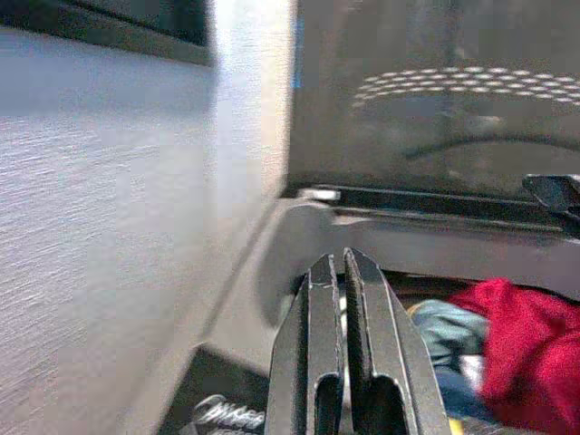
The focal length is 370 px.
From the camera, how far is the red garment at (526, 348)?
Approximately 29.7 cm.
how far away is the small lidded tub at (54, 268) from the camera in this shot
The camera can't see the small lidded tub from here.
